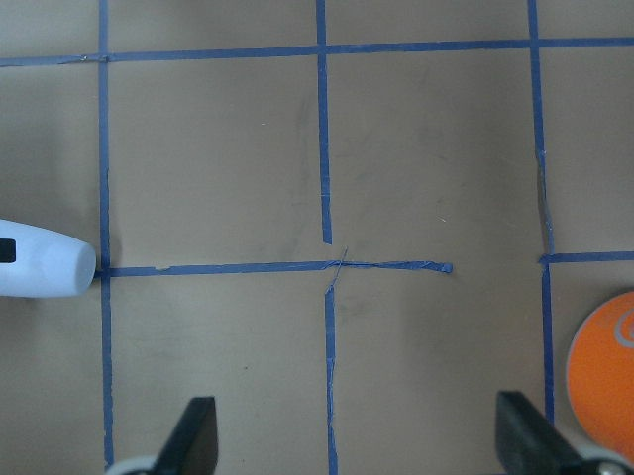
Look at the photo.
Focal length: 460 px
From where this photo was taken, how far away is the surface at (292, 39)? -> Close to 508mm.
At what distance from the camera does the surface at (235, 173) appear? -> Looks like 506mm.
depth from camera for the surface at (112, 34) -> About 508mm from the camera.
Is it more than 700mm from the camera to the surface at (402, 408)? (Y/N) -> N
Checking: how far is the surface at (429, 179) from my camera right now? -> Approximately 506mm.
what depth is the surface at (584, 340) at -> Close to 474mm.
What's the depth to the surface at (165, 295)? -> Somewhere near 504mm.
